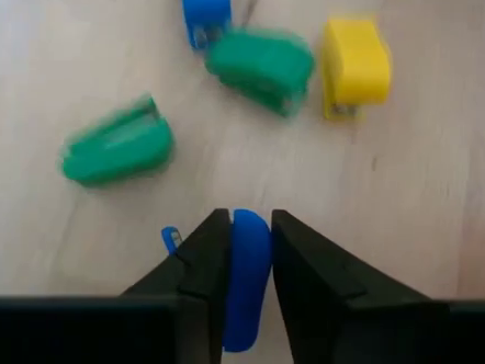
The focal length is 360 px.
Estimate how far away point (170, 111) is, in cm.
14.1
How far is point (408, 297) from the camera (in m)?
0.059
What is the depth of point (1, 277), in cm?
12.6
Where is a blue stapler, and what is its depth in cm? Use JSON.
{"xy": [205, 1], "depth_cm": 13.0}
